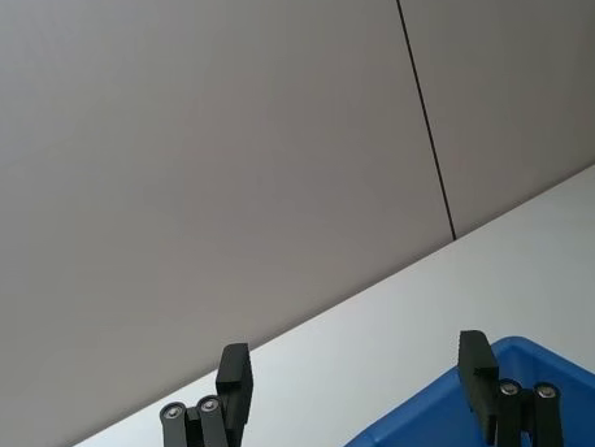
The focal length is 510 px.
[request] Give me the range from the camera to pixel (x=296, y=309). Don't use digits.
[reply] Fifty-eight centimetres
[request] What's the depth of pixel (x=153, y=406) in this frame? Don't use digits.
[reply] Fifty-three centimetres
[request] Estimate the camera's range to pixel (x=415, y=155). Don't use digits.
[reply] Sixty centimetres
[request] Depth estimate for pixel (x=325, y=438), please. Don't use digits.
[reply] Forty-two centimetres
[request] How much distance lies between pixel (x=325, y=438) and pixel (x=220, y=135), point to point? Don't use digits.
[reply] Twenty-nine centimetres
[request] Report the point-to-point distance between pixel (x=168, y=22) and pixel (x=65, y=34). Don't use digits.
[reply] Nine centimetres
